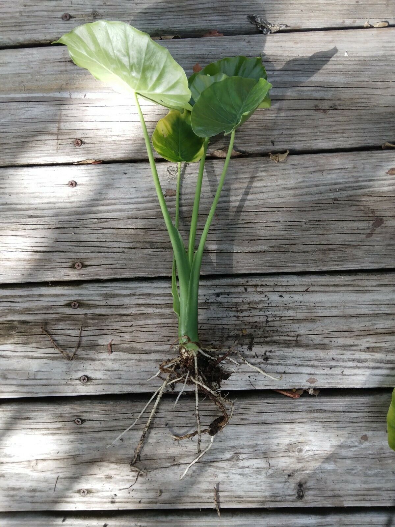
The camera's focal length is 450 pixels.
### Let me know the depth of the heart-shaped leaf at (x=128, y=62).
Its depth is about 19.2 inches.

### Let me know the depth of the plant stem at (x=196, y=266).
Its depth is about 21.4 inches.

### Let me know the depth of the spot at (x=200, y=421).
Its depth is about 23.1 inches.

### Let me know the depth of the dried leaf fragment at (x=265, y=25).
Its depth is about 23.6 inches.

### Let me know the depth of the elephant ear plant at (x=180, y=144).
Its depth is about 21.5 inches.

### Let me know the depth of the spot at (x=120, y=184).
Its depth is about 23.6 inches.

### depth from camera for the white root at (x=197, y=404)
21.3 inches from the camera.

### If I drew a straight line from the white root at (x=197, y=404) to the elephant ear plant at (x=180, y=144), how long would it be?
Straight line: 12.4 inches.

